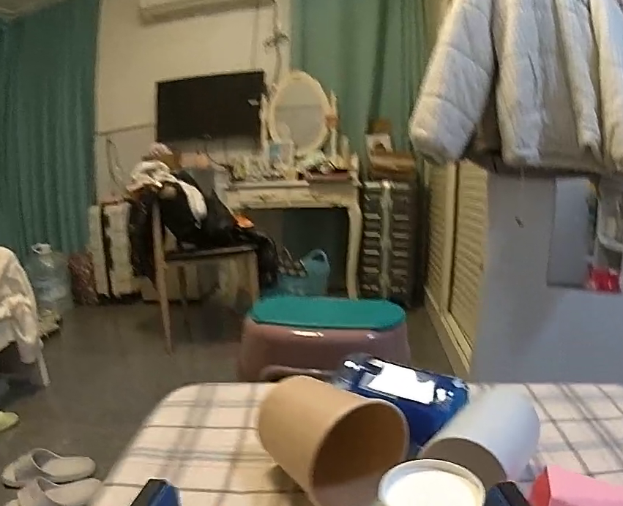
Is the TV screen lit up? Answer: No, the screen on the wall is dark.
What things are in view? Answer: In view are a brown cylinder, a blue package, pale round containers, a pink item, a stool, a chair with clothes, a vanity with a mirror, a wall screen, curtains, a hanging jacket, slippers and a large clear water jug.
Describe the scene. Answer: A checked cloth covers a table in the foreground, holding a tipped brown cylinder, a blue package and a few other items. Behind it is a lived-in room with a stool, a chair piled with clothes, a vanity with an oval mirror and a dark wall-mounted screen. Green curtains hang at the back, and a pale padded jacket hangs on the right.
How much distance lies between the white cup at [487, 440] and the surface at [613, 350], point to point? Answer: 4.4 ft.
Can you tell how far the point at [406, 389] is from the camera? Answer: 1.1 ft.
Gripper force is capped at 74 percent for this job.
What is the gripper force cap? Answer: The gripper force is capped at 74 percent.
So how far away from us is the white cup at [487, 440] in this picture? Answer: 0.8 ft.
